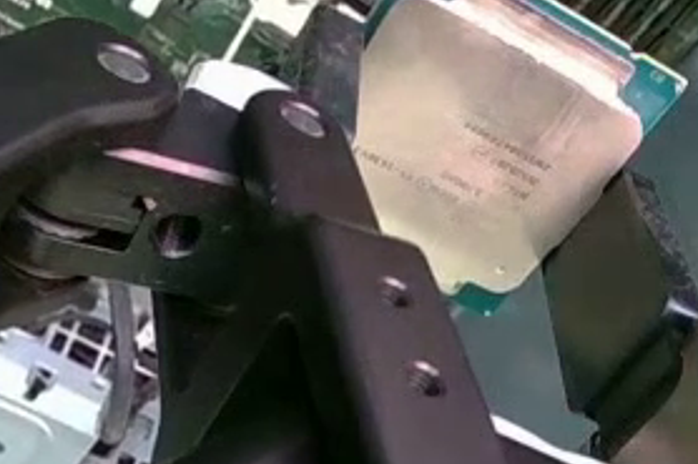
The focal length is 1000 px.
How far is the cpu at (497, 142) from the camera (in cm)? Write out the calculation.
Actual size: about 4.2 cm
Opposite edges: (359, 56), (593, 202)
Apparent size = sqrt((593 - 359)^2 + (202 - 56)^2) = 276 px
Depth = focal length * actual size / apparent size = 1000 * 4.2 / 276 = 15.2 cm
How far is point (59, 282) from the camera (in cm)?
10.1
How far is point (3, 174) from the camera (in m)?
0.085
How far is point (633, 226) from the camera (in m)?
0.143
